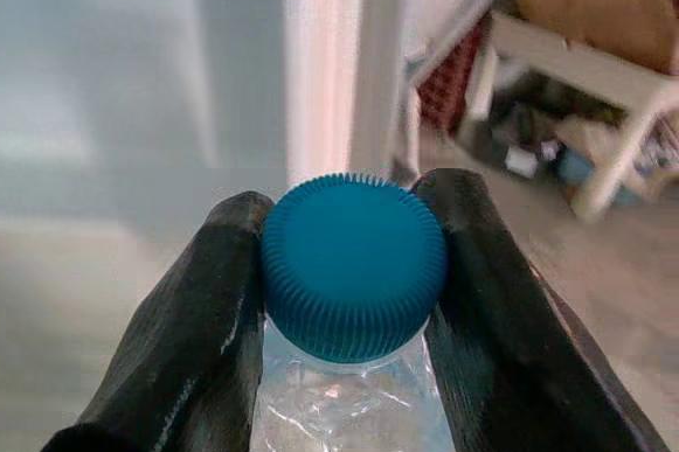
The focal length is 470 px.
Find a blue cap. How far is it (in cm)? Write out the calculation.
Location: (355, 259)
Edges: (354, 175), (354, 362)
Size in the image = 362 - 175 = 187 px
Real size ~ 3.2 cm
Distance from the camera = focal length * real size / size in the image = 470 * 3.2 / 187 = 8.0 cm
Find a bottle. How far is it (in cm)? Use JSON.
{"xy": [340, 292], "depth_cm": 7.1}
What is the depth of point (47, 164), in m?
0.307
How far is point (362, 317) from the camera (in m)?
0.070
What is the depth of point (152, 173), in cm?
30.3
